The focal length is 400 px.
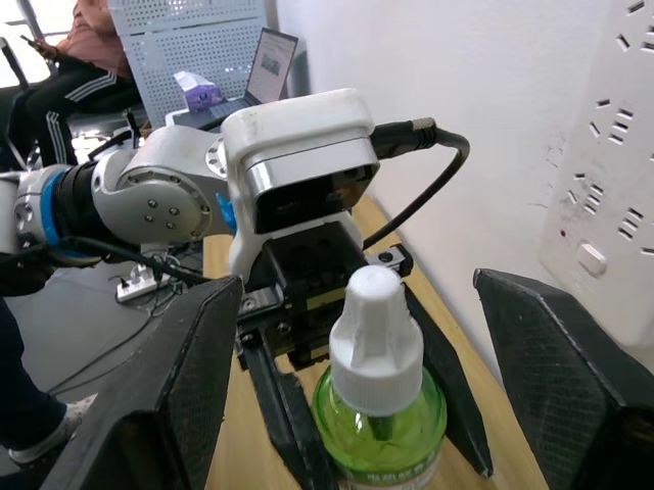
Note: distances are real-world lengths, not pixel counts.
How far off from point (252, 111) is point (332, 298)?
0.074 m

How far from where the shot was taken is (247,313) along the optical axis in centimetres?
15.0

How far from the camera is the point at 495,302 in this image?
0.096m

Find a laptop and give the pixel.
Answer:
(271, 60)

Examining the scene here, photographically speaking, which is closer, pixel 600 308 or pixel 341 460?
pixel 341 460

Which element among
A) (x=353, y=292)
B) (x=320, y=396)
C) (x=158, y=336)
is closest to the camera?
(x=158, y=336)

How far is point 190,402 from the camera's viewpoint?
66 millimetres

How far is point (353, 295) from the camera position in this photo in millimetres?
101

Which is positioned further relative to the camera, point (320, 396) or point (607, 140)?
point (607, 140)

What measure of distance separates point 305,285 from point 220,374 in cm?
7.0

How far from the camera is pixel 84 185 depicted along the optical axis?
0.242 meters

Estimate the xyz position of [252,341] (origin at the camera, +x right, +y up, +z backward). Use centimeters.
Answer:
(-2.9, -3.7, -15.4)

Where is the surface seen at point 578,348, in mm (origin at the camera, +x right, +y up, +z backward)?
(41, -17, -65)

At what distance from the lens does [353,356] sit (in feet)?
0.347

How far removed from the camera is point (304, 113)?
0.126 meters

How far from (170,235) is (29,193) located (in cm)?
9.6

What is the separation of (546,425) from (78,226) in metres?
0.267

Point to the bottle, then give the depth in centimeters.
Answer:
[378,407], 11.2 centimeters

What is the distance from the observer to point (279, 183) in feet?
0.391
